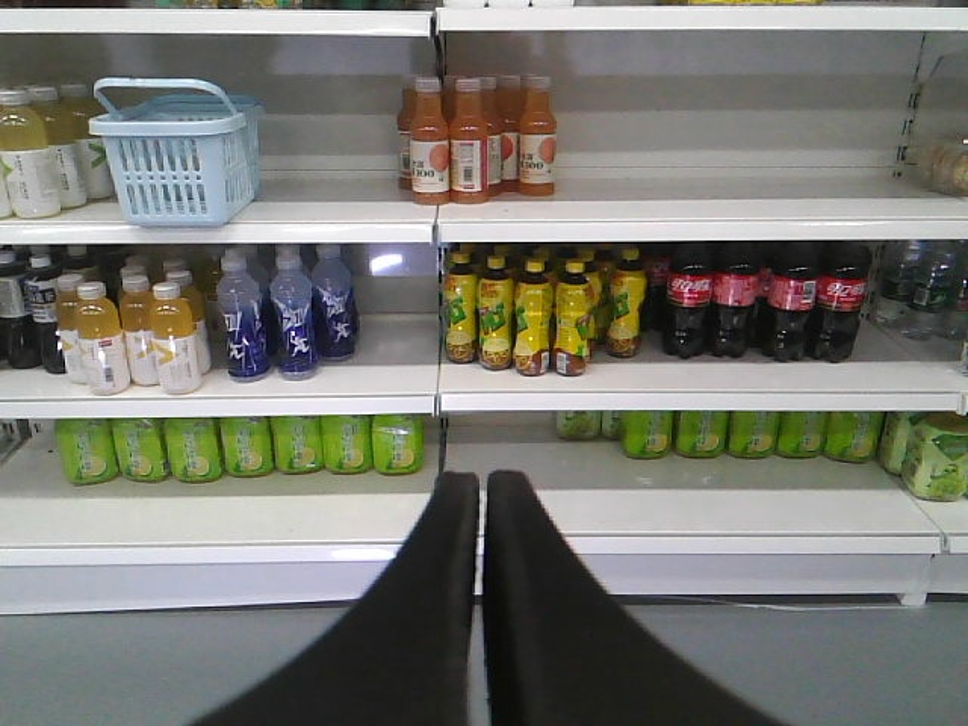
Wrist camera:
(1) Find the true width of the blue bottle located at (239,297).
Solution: 0.061 m
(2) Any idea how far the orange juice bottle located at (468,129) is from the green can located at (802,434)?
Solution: 0.778 m
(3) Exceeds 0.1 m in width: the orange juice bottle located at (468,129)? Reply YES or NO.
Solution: NO
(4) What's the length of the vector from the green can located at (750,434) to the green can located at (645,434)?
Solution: 0.185 m
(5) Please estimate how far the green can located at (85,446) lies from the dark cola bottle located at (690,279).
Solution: 1.148 m
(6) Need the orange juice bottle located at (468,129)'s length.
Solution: 0.198 m
